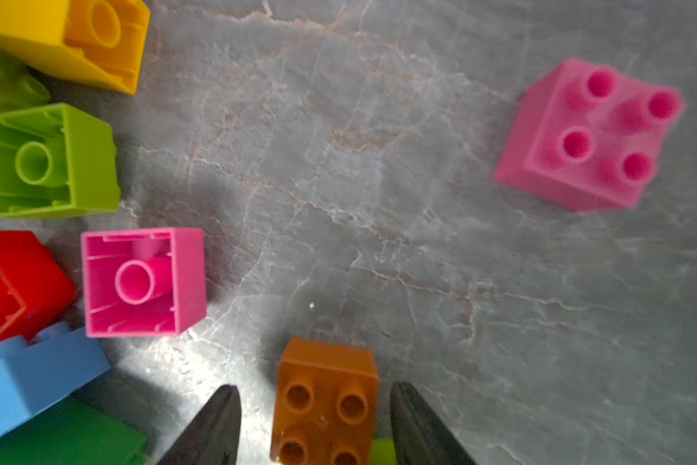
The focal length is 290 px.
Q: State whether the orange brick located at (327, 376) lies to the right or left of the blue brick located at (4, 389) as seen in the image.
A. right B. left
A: A. right
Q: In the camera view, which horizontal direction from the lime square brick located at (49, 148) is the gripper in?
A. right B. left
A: A. right
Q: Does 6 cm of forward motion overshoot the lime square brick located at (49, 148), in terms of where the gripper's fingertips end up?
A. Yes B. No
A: A. Yes
